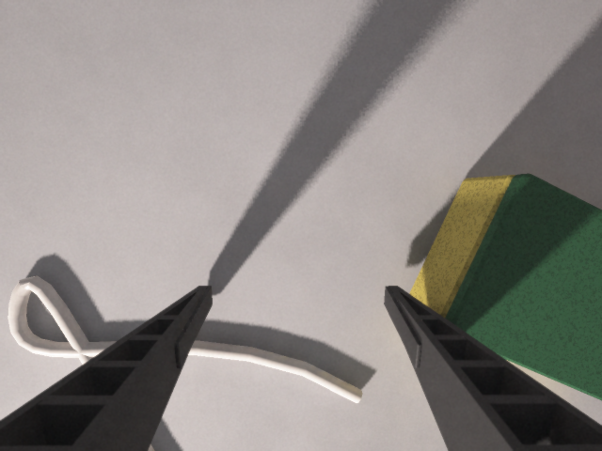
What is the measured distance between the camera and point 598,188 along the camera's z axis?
0.152 meters

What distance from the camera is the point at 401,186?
14.4 cm

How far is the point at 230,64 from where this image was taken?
0.440ft

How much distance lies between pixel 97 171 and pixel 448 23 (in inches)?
5.90

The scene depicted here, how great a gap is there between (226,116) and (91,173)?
0.056 meters

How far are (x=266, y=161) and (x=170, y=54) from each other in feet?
0.175

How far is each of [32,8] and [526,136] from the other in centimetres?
19.8

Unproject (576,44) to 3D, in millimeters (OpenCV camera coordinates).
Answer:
(115, -75, 145)

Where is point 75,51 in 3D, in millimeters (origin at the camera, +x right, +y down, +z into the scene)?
(-83, -64, 129)

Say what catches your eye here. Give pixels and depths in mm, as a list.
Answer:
- sponge (522,275): 113 mm

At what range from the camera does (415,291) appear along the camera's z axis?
0.469ft

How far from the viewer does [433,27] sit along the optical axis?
0.140 m

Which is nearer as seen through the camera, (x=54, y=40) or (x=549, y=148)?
(x=54, y=40)

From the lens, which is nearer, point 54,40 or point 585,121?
point 54,40

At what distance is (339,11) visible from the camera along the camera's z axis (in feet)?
0.446

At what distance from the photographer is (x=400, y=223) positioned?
14.6cm

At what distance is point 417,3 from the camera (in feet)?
0.453
